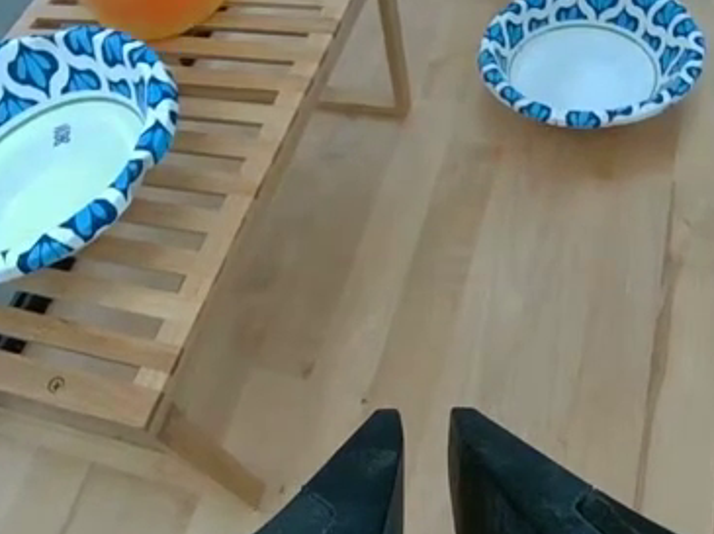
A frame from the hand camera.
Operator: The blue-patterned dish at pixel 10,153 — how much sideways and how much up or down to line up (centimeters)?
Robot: 23.8 centimeters left / 2.8 centimeters up
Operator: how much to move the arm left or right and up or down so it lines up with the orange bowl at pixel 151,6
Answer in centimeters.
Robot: 15.0 centimeters left / 11.4 centimeters up
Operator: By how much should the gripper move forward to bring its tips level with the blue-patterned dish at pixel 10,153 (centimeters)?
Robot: 31.2 centimeters
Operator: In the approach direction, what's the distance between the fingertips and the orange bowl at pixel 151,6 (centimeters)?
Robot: 34.5 centimeters
